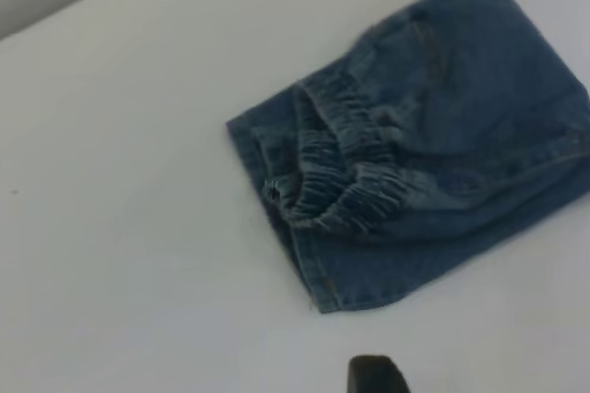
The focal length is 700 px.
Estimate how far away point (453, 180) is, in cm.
54.3
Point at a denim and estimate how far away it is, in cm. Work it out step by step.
Pixel: (445, 135)
Opposite edges: (274, 230), (561, 62)
Apparent span = √((561 − 274)² + (230 − 62)²) = 333 px
Real span ≈ 26.0 cm
Distance from the camera = focal length × real span ÷ apparent span = 700 × 26.0 ÷ 333 = 54.7 cm
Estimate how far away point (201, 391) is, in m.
0.555
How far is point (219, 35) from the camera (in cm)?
63.4
